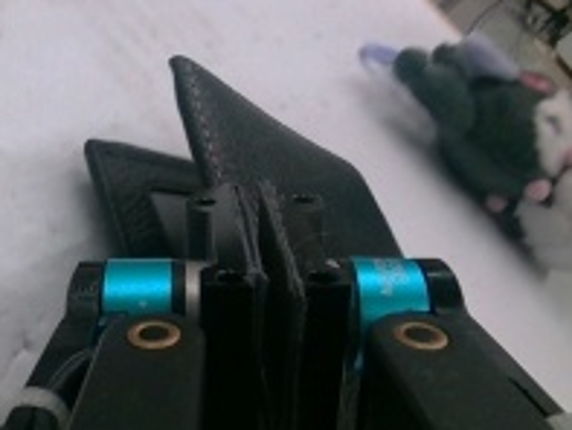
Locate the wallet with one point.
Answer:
(259, 152)

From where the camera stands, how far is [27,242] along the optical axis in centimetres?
12.5

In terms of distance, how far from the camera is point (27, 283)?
12.0cm

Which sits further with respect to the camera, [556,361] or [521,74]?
[521,74]

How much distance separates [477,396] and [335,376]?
23 mm

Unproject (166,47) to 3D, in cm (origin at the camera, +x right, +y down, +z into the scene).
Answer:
(-4.0, -5.5, 20.6)

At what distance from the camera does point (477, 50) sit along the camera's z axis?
294 mm

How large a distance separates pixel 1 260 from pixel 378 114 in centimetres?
21.3

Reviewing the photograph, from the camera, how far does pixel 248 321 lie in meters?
0.085

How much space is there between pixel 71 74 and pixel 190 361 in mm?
121

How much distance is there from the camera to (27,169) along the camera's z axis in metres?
0.136

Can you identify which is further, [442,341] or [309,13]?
[309,13]

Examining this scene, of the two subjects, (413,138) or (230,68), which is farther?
(413,138)

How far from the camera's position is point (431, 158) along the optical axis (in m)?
0.313

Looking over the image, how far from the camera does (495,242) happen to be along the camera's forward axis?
30.7cm

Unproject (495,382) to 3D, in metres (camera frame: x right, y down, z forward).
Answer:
(0.021, 0.017, 0.069)

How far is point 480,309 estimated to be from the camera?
25.5cm
